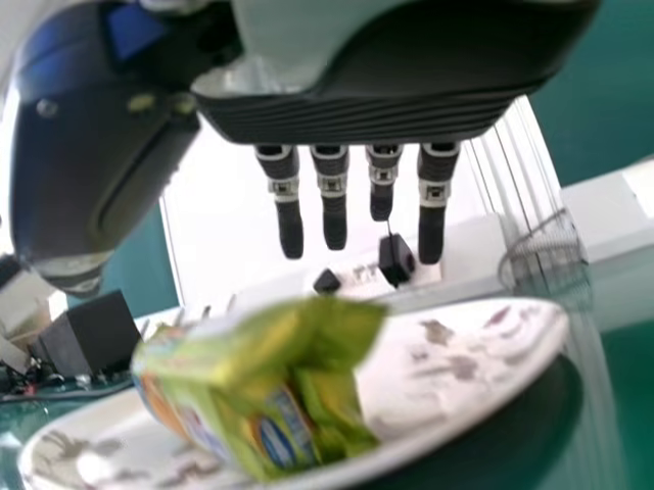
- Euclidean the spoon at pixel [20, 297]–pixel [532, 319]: Not in the image
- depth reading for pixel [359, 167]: 63.3 cm
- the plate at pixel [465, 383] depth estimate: 14.2 cm
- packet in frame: 1
